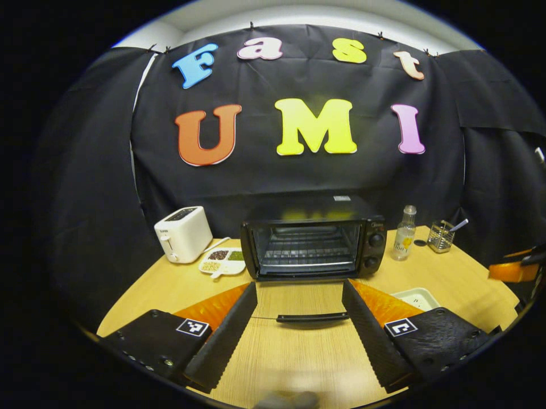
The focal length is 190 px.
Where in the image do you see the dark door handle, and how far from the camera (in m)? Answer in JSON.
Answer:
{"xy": [311, 318], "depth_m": 0.266}

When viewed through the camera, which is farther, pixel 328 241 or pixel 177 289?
pixel 328 241

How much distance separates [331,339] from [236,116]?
0.890 m

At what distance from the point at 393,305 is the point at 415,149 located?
87.4 centimetres

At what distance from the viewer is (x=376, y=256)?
0.358 meters

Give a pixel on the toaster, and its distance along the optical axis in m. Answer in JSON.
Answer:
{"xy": [183, 233], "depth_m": 0.535}

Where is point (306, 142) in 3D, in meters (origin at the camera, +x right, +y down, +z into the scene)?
(0.132, -0.290, 0.700)

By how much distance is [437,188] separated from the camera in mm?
638

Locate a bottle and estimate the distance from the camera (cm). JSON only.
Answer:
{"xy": [404, 233], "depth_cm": 40.1}

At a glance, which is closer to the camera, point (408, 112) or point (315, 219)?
point (315, 219)

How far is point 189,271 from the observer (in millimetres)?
503

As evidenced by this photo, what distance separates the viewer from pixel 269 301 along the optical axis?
36.2 centimetres

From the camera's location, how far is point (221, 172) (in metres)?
0.738

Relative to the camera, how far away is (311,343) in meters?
0.228

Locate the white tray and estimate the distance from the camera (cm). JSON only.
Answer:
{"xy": [417, 296], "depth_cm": 25.5}

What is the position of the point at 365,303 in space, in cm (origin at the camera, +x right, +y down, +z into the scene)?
(5.8, 7.4, 9.1)

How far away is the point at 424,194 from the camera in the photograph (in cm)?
65.8

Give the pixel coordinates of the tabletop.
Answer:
(304, 363)

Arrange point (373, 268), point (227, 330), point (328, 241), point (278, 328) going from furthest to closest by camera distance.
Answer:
point (328, 241) > point (373, 268) > point (278, 328) > point (227, 330)

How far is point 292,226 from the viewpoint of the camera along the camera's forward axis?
37.3 cm

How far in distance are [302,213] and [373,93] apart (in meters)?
0.755

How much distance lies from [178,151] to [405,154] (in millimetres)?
1032

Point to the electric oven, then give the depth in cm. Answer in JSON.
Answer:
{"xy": [313, 236], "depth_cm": 57.0}
